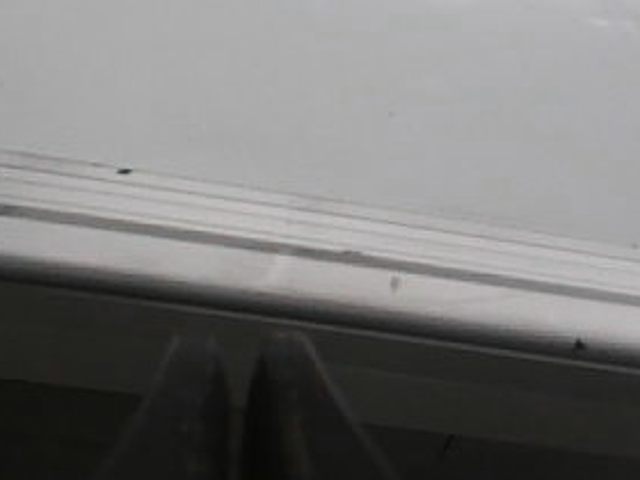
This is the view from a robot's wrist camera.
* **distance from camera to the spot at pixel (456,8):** 210 millimetres
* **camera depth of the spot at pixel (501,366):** 197 millimetres
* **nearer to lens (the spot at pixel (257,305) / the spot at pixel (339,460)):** The spot at pixel (339,460)
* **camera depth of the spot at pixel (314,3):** 203 millimetres
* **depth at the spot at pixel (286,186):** 196 millimetres
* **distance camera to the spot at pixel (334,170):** 199 millimetres
